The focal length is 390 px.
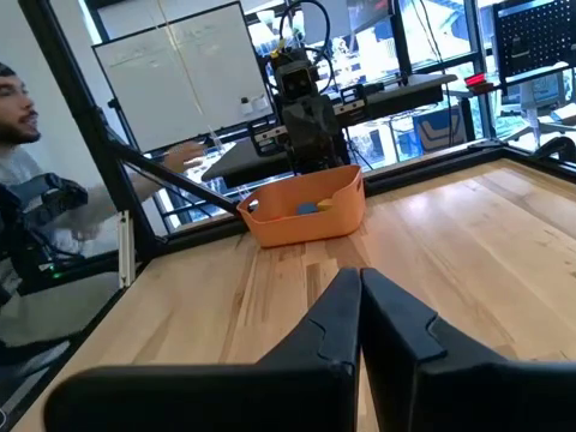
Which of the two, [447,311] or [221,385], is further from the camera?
[447,311]

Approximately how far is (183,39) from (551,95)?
3.169 metres

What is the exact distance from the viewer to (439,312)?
368 millimetres

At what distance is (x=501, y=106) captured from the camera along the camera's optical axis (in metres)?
3.306

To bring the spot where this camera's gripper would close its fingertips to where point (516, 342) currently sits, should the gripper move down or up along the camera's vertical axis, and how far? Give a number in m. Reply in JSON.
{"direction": "down", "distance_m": 0.085}

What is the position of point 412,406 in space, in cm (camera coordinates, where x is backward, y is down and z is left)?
(-5.8, 3.0, -1.9)

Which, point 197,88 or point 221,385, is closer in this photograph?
point 221,385

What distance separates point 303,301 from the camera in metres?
0.471

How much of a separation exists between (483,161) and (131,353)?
679 millimetres

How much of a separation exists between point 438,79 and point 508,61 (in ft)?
4.565

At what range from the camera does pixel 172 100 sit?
3.330 metres

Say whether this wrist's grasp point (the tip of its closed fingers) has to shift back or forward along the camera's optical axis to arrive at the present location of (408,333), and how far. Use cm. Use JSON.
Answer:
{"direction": "back", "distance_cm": 4.2}

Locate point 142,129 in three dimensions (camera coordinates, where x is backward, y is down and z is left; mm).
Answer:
(-3398, -730, 1210)

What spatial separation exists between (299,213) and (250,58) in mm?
2837

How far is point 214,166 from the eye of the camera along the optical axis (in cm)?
123.2

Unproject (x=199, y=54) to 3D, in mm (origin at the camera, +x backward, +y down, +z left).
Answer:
(-3234, -1306, 703)

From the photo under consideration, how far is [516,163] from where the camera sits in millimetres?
678

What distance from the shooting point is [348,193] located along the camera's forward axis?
0.589m

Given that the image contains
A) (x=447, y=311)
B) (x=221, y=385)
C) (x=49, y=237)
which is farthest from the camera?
(x=49, y=237)

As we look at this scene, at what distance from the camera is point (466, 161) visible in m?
0.735

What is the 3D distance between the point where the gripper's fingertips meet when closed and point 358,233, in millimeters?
507

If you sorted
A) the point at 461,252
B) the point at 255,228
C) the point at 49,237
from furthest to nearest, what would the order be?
the point at 49,237 > the point at 255,228 > the point at 461,252

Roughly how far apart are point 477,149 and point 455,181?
0.140m

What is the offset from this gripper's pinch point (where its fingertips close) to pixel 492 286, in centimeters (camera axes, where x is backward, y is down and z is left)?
(-27.1, 5.3, -18.8)

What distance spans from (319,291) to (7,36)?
3.190 metres

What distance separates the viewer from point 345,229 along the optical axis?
23.86 inches

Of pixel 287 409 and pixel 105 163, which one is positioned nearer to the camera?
pixel 287 409
